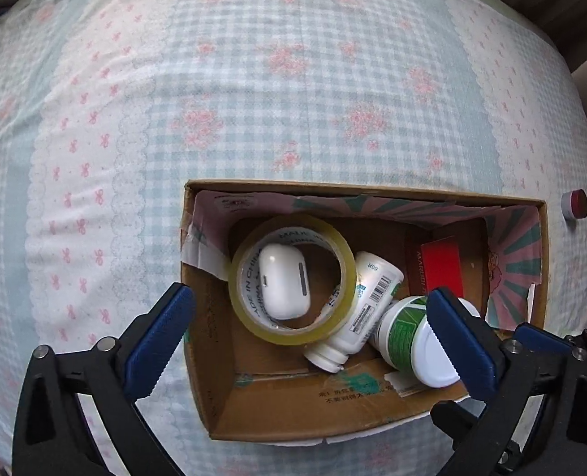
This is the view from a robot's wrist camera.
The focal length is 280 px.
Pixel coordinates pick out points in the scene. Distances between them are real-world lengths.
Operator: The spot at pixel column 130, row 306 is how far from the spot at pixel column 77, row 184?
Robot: About 14.0 centimetres
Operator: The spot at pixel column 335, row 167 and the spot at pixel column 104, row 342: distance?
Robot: About 23.7 centimetres
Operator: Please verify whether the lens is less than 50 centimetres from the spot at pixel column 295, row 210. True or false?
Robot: True
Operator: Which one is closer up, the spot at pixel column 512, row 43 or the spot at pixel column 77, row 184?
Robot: The spot at pixel column 77, row 184
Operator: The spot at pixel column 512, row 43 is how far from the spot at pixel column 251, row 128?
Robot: About 54.3 centimetres
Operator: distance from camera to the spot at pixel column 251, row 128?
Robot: About 24.8 centimetres
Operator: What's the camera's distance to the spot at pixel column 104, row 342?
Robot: About 7.2 centimetres
